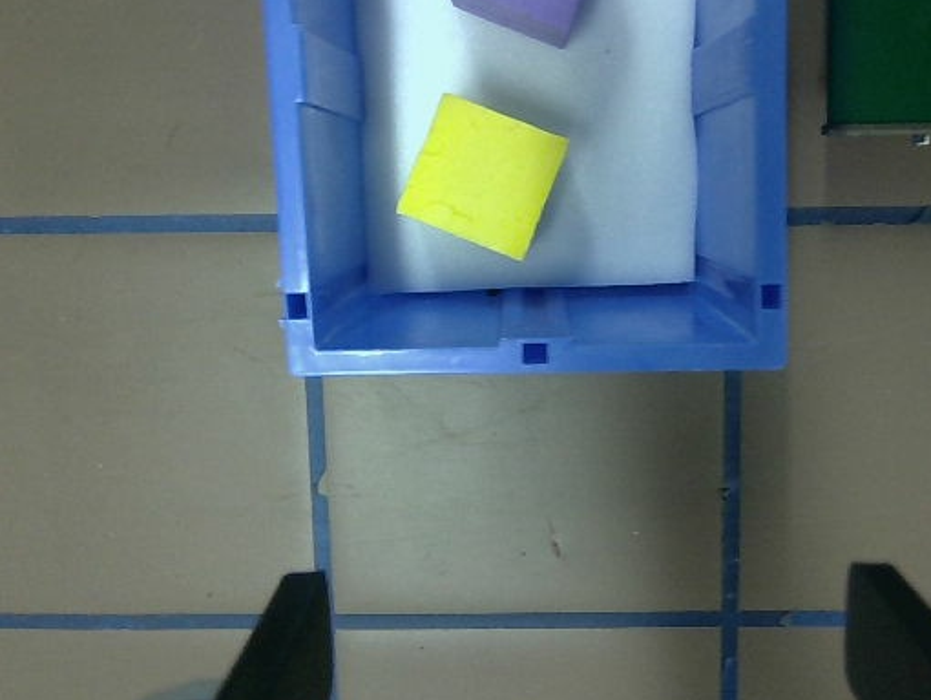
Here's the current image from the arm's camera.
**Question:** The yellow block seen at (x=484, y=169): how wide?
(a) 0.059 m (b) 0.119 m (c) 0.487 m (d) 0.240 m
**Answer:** a

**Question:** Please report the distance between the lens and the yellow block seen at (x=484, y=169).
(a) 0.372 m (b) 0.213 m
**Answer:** a

